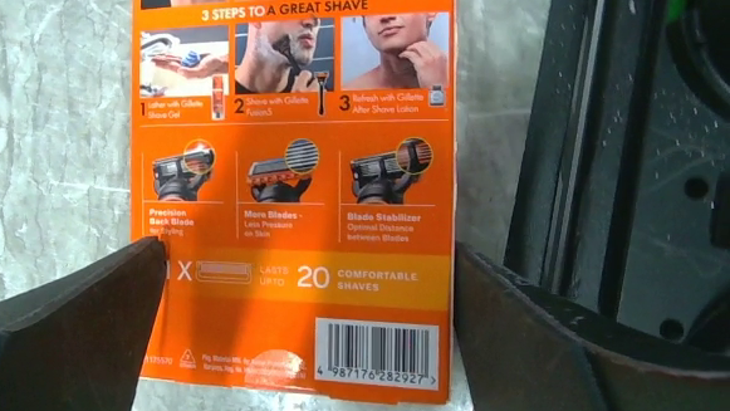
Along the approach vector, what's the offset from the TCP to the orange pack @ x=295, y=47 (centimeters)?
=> 4.0 cm
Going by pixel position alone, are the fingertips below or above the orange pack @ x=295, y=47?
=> below
